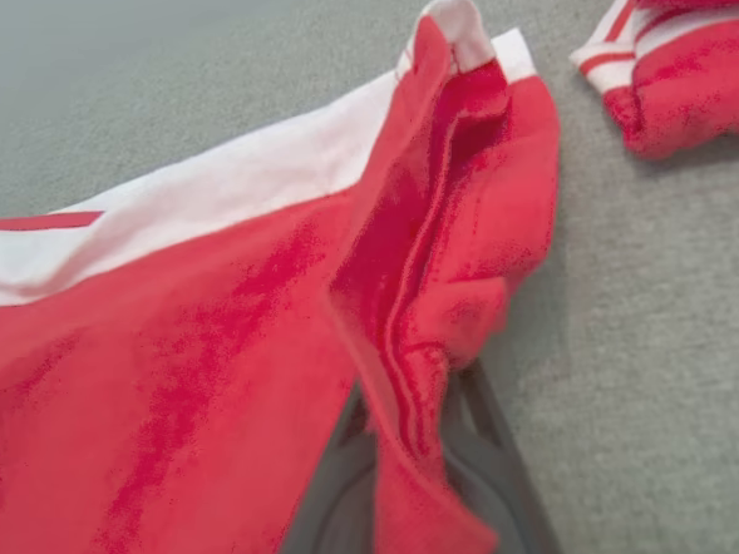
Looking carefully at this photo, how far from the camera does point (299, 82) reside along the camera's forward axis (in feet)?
0.729

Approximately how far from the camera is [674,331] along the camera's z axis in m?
0.113

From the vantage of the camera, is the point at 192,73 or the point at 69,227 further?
the point at 192,73

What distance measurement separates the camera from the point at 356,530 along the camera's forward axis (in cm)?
7.0

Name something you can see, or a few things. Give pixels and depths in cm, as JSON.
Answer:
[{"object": "red cloth", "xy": [4, 466], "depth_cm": 13.8}]

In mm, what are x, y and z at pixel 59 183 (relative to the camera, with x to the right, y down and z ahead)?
(-118, -36, 249)

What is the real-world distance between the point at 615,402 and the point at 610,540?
0.025 meters

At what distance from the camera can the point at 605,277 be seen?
12.6 cm

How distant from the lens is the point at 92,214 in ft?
0.642

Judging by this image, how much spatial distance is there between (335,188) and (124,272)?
0.196 feet

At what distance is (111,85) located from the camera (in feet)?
0.973

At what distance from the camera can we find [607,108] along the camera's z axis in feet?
0.489

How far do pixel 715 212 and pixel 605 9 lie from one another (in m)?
0.087

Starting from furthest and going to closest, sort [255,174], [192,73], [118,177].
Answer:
[192,73] → [118,177] → [255,174]

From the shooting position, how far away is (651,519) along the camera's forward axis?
0.096 metres

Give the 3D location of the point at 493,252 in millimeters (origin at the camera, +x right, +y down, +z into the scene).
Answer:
(22, -5, 110)

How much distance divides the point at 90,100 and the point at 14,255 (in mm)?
134

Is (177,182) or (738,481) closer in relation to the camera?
(738,481)
